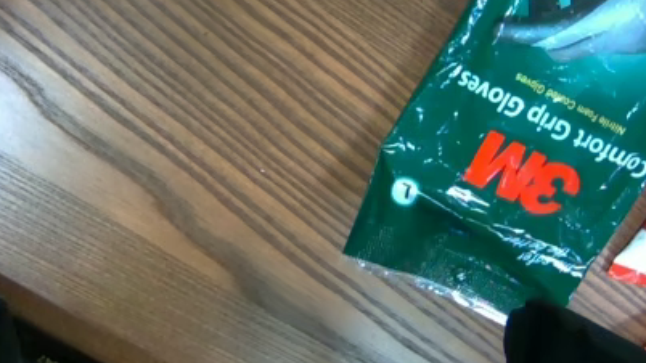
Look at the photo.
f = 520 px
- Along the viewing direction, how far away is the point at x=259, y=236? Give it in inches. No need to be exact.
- 11 in
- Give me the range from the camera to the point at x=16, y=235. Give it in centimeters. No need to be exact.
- 27 cm
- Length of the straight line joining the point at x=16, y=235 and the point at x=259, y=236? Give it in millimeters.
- 132 mm
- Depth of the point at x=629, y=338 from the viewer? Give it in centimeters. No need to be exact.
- 34 cm
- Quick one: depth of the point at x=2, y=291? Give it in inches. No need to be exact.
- 11 in
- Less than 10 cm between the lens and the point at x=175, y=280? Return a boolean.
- False
